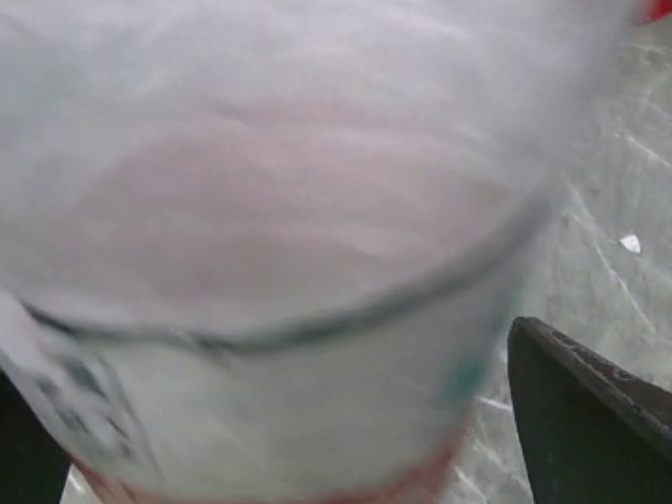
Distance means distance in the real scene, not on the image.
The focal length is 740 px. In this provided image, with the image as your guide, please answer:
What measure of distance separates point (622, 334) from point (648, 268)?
35 mm

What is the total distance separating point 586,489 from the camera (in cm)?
11.4

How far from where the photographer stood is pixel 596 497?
11.1 cm

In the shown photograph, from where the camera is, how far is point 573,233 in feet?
1.088

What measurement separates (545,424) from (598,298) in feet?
0.650

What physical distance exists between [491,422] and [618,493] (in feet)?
0.647

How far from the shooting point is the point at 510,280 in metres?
0.317

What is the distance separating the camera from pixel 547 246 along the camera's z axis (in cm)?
32.8

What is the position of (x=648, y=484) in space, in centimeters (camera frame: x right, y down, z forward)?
(4.0, 2.9, 9.3)

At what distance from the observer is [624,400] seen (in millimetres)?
105

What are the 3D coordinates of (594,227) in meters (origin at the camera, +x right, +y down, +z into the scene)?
(0.117, -0.011, 0.332)

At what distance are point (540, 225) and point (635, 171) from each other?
0.056 m

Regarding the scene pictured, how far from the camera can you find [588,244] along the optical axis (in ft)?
1.078

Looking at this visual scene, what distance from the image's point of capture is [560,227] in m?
0.332

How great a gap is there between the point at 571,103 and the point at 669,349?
0.128 metres

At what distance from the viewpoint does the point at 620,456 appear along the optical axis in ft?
0.334

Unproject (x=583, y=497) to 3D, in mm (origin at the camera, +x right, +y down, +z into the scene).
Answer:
(39, 39, 116)
